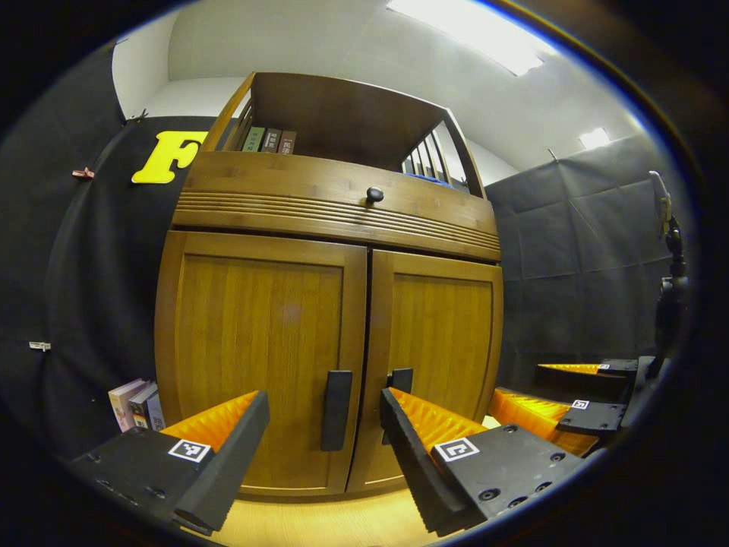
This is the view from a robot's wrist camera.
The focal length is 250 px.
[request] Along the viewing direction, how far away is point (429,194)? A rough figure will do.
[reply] 41 cm
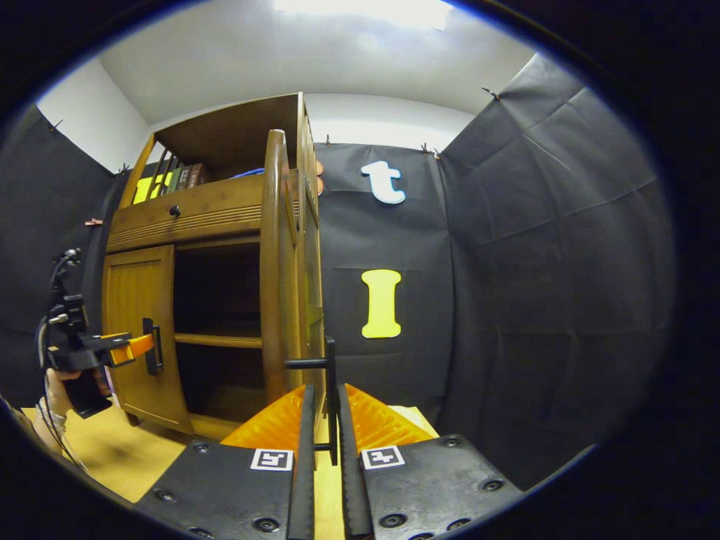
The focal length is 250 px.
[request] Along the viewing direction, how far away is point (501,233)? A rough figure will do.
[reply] 78 cm
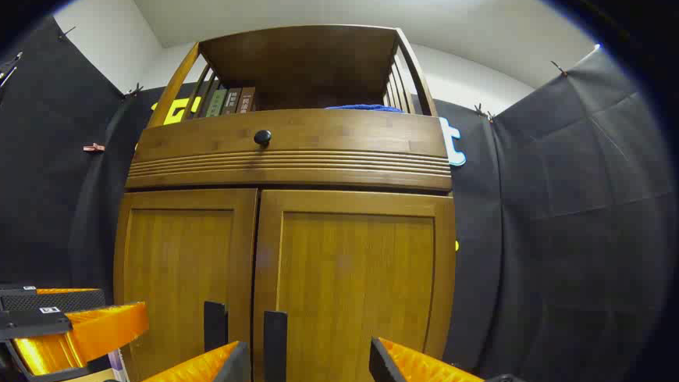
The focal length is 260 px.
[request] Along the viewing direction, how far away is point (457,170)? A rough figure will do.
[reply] 102 cm
